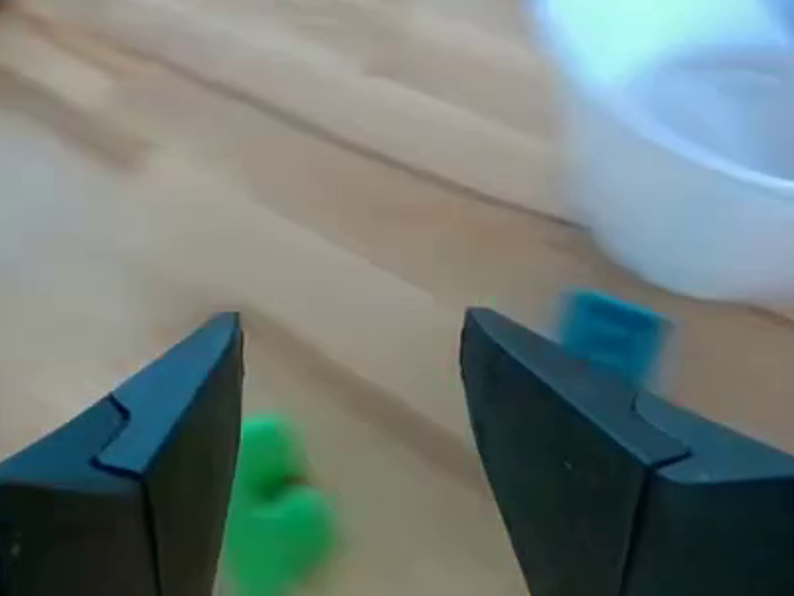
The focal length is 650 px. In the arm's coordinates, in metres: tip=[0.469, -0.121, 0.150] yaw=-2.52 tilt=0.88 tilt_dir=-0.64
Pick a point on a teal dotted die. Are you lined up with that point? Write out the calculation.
Teal dotted die: pixel (615, 330)
Where the gripper would land if it went straight down: (479, 464)
Gap right in the image ≈ 0.053 m
Gap up in the image ≈ 0.040 m
Image right, in the arm's axes = (cos(yaw), sin(yaw)) = (cos(-2.52), sin(-2.52)) = (-0.813, -0.582)
Image up, in the arm's axes = (-sin(yaw), cos(yaw)) = (0.582, -0.813)
Move = gap right · image right + gap up · image up = 0.053 · (-0.813, -0.582) + 0.040 · (0.582, -0.813) = (-0.020, -0.063) m
Goal = tip + move = (0.469, -0.121) + (-0.020, -0.063) = (0.449, -0.184) m
Length of the move = √((-0.020)² + (-0.063)²) = 0.066 m
Lined up (within 0.02 m)? 0.066 ≥ 0.02, so no
